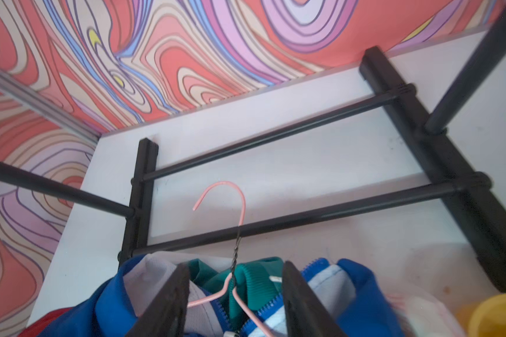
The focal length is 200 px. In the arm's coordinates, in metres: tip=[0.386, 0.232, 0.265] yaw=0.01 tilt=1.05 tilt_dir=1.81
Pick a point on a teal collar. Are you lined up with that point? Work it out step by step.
Teal collar: pixel (254, 274)
Where the gripper would land if it went straight down: (296, 284)
Error right in the image: about -0.022 m
Error up in the image: about 0.005 m
Image right, in the arm's axes = (cos(yaw), sin(yaw)) = (cos(0.01), sin(0.01)) = (1.000, 0.010)
Image up, in the arm's axes = (-sin(yaw), cos(yaw)) = (-0.010, 1.000)
Move = error right * image right + error up * image up = -0.022 * (1.000, 0.010) + 0.005 * (-0.010, 1.000) = (-0.022, 0.005) m
New position = tip + move = (0.386, 0.232) + (-0.022, 0.005) = (0.364, 0.237) m
Distance to move = sqrt((-0.022)^2 + 0.005^2) = 0.023 m
Lined up (within 0.02 m)? 0.023 >= 0.02, so no
